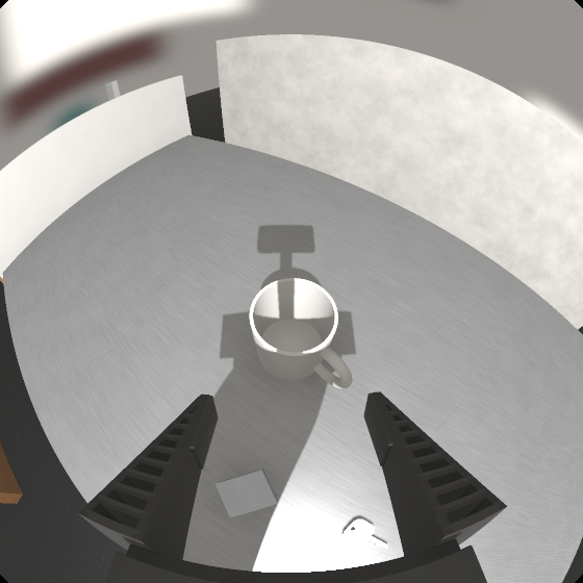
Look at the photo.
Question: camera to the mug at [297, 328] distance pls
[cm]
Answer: 28.0 cm.

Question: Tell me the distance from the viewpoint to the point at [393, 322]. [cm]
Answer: 29.2 cm.

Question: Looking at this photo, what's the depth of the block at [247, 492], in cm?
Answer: 16.9 cm.

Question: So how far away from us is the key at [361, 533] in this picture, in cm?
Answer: 15.5 cm.

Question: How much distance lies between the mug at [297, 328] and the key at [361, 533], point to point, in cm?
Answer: 23.4 cm.

